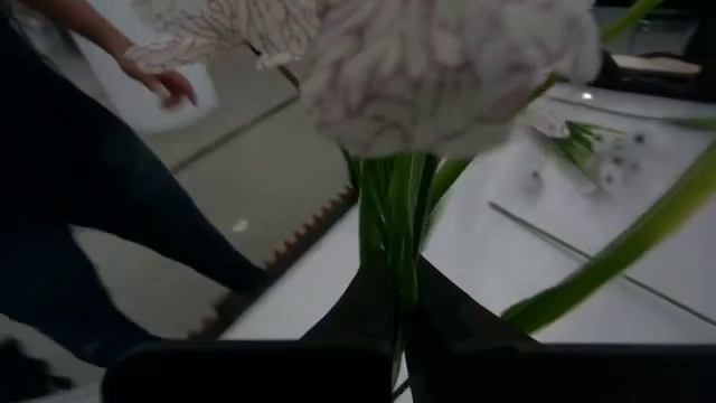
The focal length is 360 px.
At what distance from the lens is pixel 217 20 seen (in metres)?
0.08

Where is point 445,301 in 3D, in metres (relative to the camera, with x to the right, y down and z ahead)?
(0.017, 0.020, 0.073)

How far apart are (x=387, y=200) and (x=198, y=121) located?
114.57 inches

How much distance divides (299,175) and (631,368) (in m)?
2.01

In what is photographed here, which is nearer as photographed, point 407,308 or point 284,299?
point 407,308

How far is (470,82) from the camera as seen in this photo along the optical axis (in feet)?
0.22

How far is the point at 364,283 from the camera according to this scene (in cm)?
8.1

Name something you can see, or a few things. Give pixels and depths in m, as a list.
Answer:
- clamped stems (394, 228): 0.092 m

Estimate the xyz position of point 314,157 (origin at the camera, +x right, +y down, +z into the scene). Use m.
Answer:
(-0.273, -0.271, 2.132)

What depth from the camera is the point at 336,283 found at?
1.278ft

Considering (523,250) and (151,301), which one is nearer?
(523,250)

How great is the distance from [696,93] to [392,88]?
0.76 m

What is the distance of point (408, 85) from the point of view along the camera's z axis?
0.218ft

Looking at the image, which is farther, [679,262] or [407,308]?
[679,262]

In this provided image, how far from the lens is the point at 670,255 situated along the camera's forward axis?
369 mm

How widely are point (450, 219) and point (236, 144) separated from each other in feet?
7.06

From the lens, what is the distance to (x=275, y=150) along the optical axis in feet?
7.33

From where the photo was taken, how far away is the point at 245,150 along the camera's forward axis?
227.5cm
